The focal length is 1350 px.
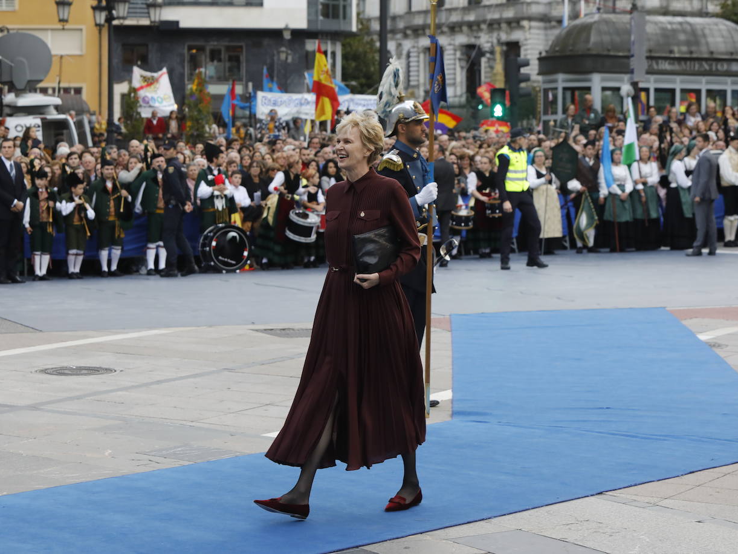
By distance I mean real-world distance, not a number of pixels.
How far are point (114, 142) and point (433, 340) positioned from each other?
1906cm

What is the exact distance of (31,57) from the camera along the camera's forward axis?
28530 mm

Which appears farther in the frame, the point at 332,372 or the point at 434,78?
the point at 434,78

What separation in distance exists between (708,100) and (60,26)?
30060mm

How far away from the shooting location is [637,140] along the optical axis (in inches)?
953

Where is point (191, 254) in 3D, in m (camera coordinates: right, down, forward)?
(-2.57, -0.32, 19.57)

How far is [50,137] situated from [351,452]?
20292 mm

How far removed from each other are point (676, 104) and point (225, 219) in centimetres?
2188

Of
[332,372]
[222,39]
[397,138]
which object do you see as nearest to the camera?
[332,372]

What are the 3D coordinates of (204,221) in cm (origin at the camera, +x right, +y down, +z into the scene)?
(-242, -82, 1995)

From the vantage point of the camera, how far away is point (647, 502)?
6693 mm

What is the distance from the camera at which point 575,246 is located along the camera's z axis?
2439cm

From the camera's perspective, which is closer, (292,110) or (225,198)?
(225,198)

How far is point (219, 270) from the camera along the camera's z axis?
65.6 ft

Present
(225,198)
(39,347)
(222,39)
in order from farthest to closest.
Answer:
1. (222,39)
2. (225,198)
3. (39,347)

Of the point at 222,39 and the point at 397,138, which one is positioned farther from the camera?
the point at 222,39

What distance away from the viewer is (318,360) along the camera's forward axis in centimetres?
650

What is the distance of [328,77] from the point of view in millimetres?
26400

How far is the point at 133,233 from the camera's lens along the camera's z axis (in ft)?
64.6

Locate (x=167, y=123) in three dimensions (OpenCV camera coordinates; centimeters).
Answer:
(-519, -396, 3480)

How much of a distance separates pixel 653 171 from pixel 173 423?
54.1 ft

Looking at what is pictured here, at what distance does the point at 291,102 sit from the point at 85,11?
2390 cm

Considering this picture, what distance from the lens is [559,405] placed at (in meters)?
9.46
